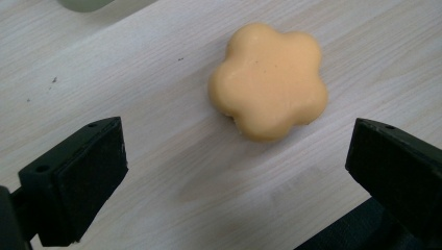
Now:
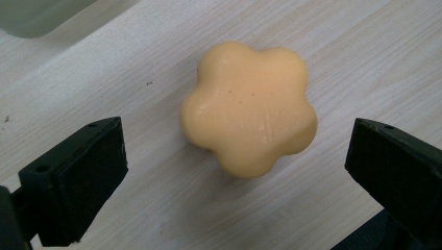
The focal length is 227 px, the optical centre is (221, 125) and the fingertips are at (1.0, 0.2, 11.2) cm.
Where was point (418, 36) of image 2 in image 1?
[416, 39]
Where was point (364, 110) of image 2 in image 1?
[367, 99]
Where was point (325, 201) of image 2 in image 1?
[330, 178]
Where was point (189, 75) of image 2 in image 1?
[216, 55]
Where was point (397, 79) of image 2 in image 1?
[397, 74]
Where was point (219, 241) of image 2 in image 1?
[231, 206]
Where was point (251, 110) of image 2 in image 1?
[273, 79]
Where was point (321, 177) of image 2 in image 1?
[327, 155]
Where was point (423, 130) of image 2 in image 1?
[420, 121]
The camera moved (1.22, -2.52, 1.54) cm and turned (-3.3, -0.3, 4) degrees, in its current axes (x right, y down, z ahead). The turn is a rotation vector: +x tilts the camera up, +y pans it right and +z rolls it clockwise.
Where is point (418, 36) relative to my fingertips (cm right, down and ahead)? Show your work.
Match in image 1: (416, 39)
Lens distortion: small
Without the rotation = (416, 39) rotated by (3.3, 0.3, -4) degrees = (416, 9)
Disparity in y = 9 − 36 = -27 px
Pixels from centre = 9 − 125 = -116 px
Depth = (focal length × move down − pixels from centre × move ahead) / disparity = (227 × (-2.52) − (-116) × 1.54) / (-27) = (-572.04 − (-178.64)) / (-27) = -393.4 / (-27) = 14.6 cm
Right of the camera = (x − centre x) × depth / focal length = (418 − 221) × 14.6 / 227 = 12.7 cm
Down from the camera = (y − centre y) × depth / focal length = (36 − 125) × 14.6 / 227 = -5.7 cm
Offset = (right, down, depth) − fingertips = (12.7, -5.7, 14.6) − (1.0, 0.2, 11.2) = (11.7, -5.9, 3.4) cm
Would the fingertips close on that exact spot? no
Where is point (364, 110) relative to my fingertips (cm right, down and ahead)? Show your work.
Match in image 1: (367, 99)
Lens distortion: small
Without the rotation = (367, 99) rotated by (3.3, 0.3, -4) degrees = (367, 75)
Disparity in y = 75 − 110 = -35 px
Pixels from centre = 75 − 125 = -50 px
Depth = (focal length × move down − pixels from centre × move ahead) / disparity = (227 × (-2.52) − (-50) × 1.54) / (-35) = (-572.04 − (-77)) / (-35) = -495.04 / (-35) = 14.1 cm
Right of the camera = (x − centre x) × depth / focal length = (364 − 221) × 14.1 / 227 = 8.9 cm
Down from the camera = (y − centre y) × depth / focal length = (110 − 125) × 14.1 / 227 = -0.9 cm
Offset = (right, down, depth) − fingertips = (8.9, -0.9, 14.1) − (1.0, 0.2, 11.2) = (7.9, -1.1, 2.9) cm
Would the fingertips close on that exact spot? no
